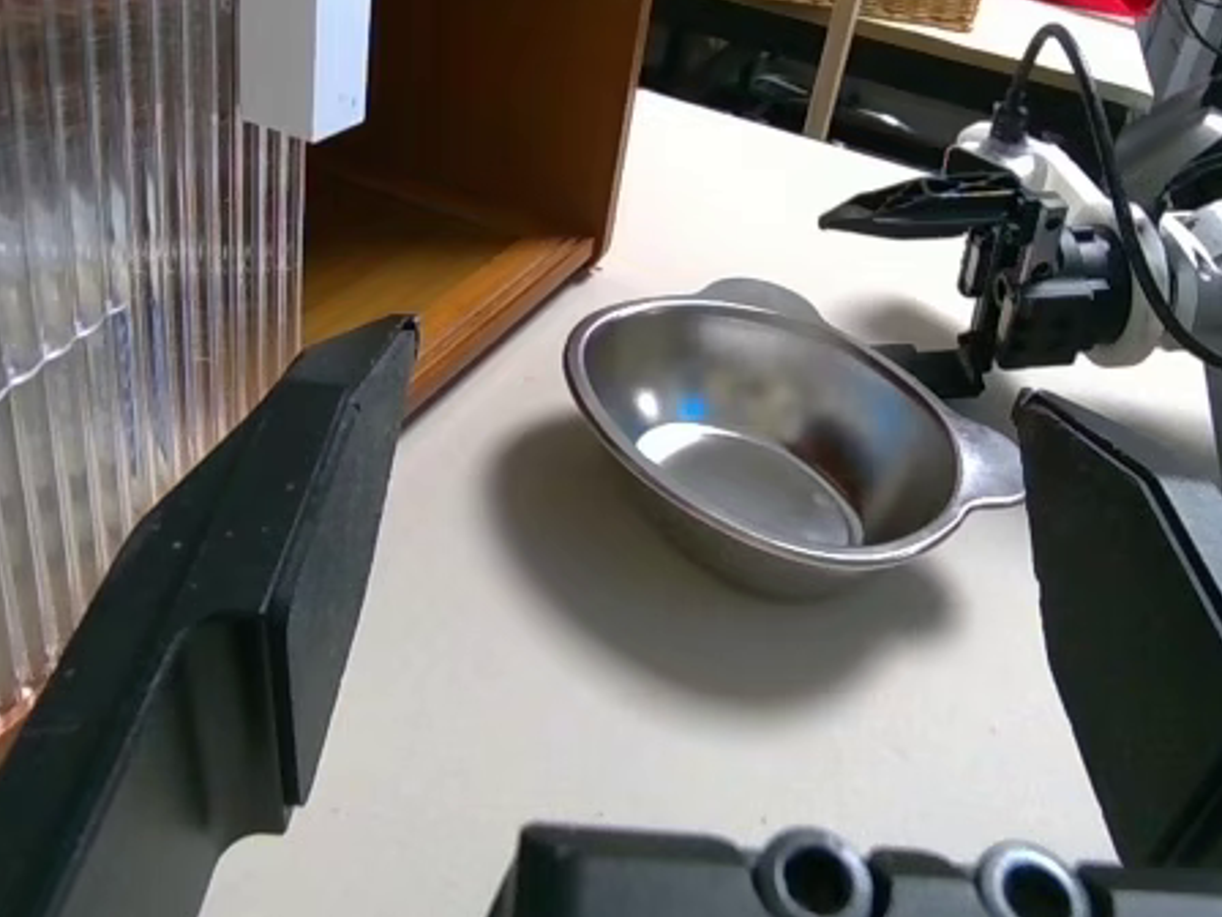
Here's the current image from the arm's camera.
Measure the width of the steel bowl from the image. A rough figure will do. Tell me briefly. Something like 133 mm.
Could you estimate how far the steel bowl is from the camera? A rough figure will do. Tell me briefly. 396 mm.
